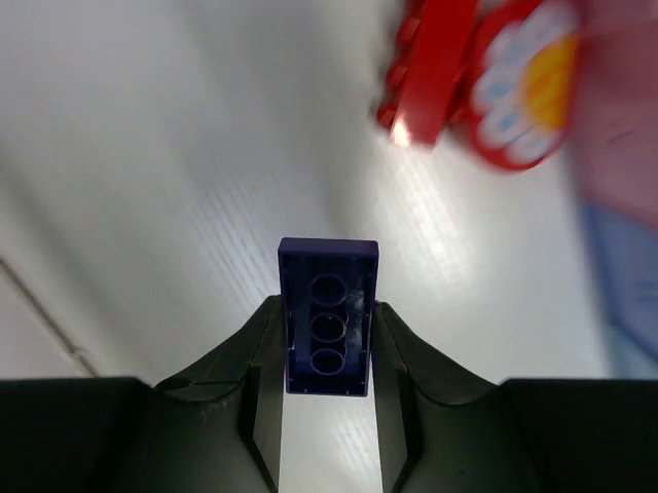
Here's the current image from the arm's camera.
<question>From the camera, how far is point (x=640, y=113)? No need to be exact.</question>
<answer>It's 5 inches away.</answer>
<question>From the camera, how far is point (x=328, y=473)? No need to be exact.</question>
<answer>It's 10 inches away.</answer>
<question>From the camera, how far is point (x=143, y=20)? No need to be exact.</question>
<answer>It's 7 inches away.</answer>
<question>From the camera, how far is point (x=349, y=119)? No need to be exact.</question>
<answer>It's 7 inches away.</answer>
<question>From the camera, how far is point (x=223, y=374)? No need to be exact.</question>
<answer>It's 3 inches away.</answer>
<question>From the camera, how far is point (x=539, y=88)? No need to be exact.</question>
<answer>It's 6 inches away.</answer>
